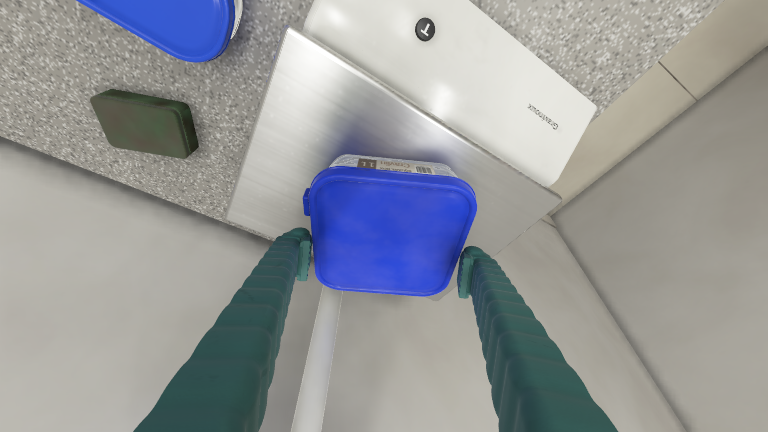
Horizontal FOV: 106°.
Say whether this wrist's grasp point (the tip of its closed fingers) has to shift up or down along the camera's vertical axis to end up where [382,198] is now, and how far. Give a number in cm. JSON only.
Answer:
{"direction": "up", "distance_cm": 6.0}

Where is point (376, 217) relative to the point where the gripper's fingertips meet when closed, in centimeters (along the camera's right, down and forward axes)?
(-0.8, -4.4, -3.8)

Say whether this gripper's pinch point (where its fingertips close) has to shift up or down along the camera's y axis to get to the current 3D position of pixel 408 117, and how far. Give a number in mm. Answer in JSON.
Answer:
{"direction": "up", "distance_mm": 134}

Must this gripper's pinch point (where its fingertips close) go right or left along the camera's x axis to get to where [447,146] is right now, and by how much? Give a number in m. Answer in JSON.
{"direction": "right", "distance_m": 0.060}

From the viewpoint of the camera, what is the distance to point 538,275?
1.029 m

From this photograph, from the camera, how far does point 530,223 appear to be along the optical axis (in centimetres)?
33.9

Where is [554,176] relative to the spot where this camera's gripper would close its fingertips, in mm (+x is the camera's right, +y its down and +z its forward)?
(188, -89, 22)

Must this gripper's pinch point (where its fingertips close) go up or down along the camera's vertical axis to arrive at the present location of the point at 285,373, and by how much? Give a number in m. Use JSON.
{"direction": "down", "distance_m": 0.170}

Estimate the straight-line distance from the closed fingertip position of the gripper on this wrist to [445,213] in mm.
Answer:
83

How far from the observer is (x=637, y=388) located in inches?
34.01

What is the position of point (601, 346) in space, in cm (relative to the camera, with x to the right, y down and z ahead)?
(69.0, 41.4, 92.1)

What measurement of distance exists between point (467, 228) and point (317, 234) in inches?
5.54

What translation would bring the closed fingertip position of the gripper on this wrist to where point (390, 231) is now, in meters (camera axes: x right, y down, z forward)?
(0.005, -0.031, -0.027)

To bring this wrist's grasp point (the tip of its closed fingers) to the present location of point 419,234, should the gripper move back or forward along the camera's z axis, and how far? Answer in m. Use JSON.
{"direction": "back", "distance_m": 0.025}

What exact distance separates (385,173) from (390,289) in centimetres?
15.0

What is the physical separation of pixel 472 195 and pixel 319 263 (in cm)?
16.8

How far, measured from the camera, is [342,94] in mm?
251

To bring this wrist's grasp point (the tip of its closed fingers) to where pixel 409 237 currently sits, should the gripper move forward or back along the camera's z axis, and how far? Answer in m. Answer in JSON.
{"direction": "back", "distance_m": 0.023}

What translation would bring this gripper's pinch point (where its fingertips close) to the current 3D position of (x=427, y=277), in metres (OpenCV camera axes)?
(0.046, 0.021, 0.015)

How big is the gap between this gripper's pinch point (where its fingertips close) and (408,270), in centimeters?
2.9
